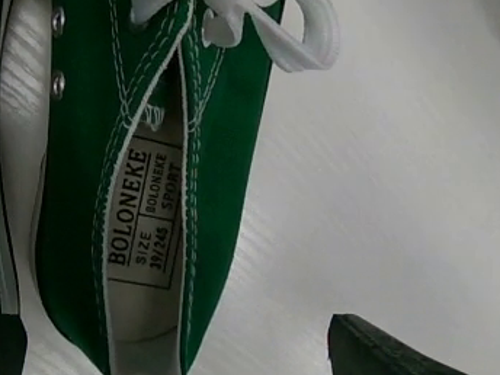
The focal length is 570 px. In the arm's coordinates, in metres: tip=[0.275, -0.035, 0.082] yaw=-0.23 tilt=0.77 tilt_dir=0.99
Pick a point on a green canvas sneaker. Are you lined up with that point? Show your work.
Green canvas sneaker: pixel (162, 60)
Going straight down, the gripper lands at: (134, 287)
Error right in the picture ≈ -0.006 m (measured parallel to the ground, though from here the point appears right of the landing spot)
Error up in the picture ≈ 0.064 m
Picture right, in the arm's axes = (cos(yaw), sin(yaw)) = (cos(-0.23), sin(-0.23)) = (0.974, -0.228)
Picture up, in the arm's axes = (-sin(yaw), cos(yaw)) = (0.228, 0.974)
Move = error right · picture right + error up · picture up = -0.006 · (0.974, -0.228) + 0.064 · (0.228, 0.974) = (0.009, 0.064) m
Goal = tip + move = (0.275, -0.035) + (0.009, 0.064) = (0.284, 0.029) m
Distance to move = √(0.009² + 0.064²) = 0.065 m
Lined up (within 0.02 m)? 0.065 ≥ 0.02, so no
